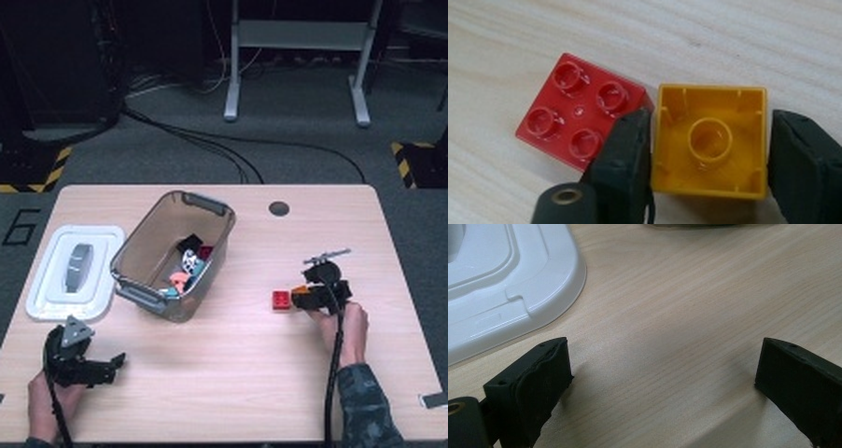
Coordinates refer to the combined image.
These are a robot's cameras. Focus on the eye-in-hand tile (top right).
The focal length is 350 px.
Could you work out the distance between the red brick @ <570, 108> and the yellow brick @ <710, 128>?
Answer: 4.6cm
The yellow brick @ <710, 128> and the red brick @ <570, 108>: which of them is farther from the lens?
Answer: the red brick
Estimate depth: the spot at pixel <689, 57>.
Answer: 13.1cm
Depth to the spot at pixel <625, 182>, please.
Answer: 7.1cm
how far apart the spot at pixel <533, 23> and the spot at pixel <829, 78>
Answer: 11.7cm
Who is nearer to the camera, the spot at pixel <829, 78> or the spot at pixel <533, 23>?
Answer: the spot at pixel <829, 78>
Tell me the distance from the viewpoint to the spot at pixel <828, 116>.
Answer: 11.6cm
